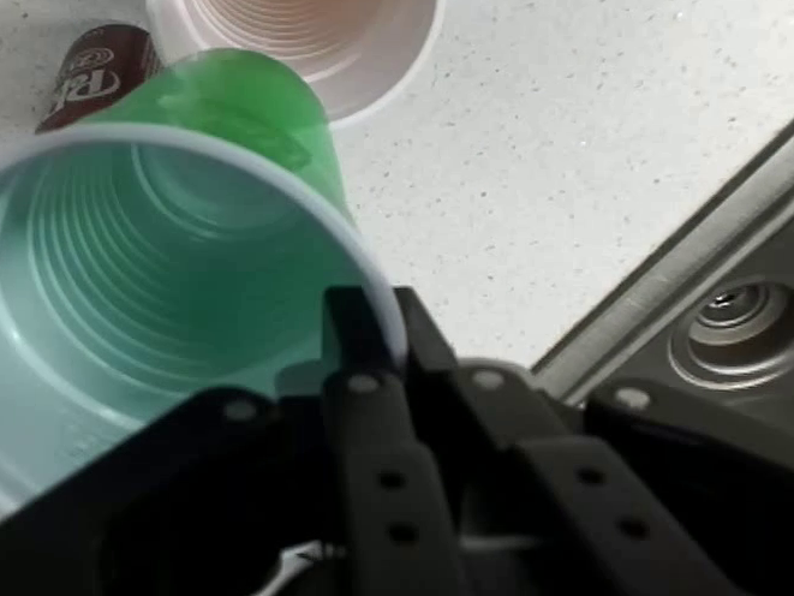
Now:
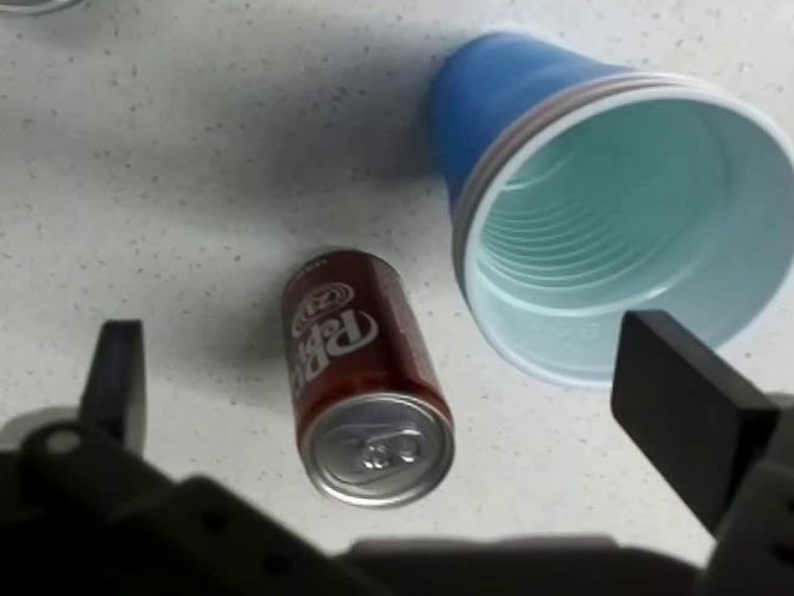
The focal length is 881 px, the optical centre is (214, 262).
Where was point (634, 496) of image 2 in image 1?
hidden
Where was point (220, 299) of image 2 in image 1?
[7, 56]
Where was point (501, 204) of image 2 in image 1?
out of view
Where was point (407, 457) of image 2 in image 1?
hidden
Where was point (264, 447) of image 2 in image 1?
hidden
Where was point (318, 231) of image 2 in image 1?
[103, 1]
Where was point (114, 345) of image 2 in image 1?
on the gripper
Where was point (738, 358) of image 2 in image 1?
[474, 197]
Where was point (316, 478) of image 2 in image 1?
hidden
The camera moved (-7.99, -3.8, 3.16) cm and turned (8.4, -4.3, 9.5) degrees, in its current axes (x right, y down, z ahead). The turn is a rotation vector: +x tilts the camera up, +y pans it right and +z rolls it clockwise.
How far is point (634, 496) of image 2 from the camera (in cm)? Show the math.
Match in image 1: hidden, so can't triangulate
Depth by eye ≈ 45.9 cm
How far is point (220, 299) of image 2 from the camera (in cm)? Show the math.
Match in image 1: (7, 56)
Lens distortion: small
With the camera's turn undone = (7, 56) rotated by (-8.4, 4.3, -9.5) degrees = (60, 220)
Shift in x = 60 − 220 = -160 px
Pixels from centre = 60 − 214 = -154 px
Depth = (focal length × move right − pixels from centre × move ahead) ÷ shift = (881 × (-7.99) − (-154) × 3.16) ÷ (-160) = (-7039.19 − (-486.64)) ÷ (-160) = -6552.55 ÷ (-160) = 41.0 cm
